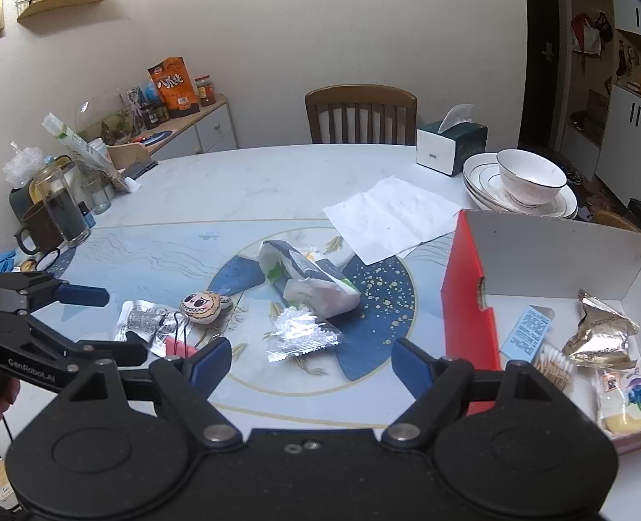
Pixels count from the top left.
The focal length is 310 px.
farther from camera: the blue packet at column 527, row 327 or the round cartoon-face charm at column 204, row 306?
The round cartoon-face charm is more distant.
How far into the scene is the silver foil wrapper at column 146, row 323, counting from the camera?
Roughly 31.3 cm.
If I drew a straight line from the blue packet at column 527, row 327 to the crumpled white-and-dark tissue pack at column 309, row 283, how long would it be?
roughly 21.1 cm
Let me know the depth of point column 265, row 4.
The depth is 91.5 cm.
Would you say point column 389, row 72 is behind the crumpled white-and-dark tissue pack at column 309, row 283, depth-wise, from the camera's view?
yes
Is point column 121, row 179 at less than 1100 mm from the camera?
yes
